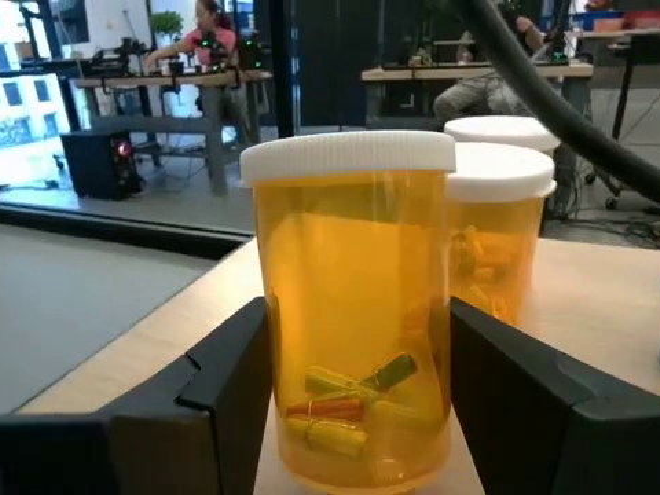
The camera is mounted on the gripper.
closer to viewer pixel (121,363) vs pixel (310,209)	pixel (310,209)
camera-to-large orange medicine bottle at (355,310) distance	8.2 cm
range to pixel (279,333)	9.0 cm
